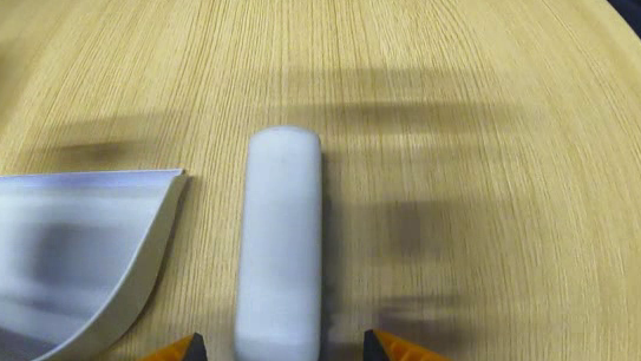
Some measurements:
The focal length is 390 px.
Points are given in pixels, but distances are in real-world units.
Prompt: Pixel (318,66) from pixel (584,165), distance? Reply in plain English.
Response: Straight line: 18.4 centimetres.

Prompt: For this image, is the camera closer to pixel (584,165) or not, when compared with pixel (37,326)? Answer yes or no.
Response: No

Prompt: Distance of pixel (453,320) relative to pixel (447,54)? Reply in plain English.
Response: About 18.4 centimetres apart.

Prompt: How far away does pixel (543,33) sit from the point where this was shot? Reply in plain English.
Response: It's roughly 24.8 centimetres from the lens.

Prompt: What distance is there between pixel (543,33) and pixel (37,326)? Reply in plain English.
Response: My estimate is 42.3 centimetres.

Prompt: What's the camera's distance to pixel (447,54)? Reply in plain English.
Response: I'd estimate 23.2 centimetres.

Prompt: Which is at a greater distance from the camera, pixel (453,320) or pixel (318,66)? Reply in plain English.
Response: Farther: pixel (318,66)

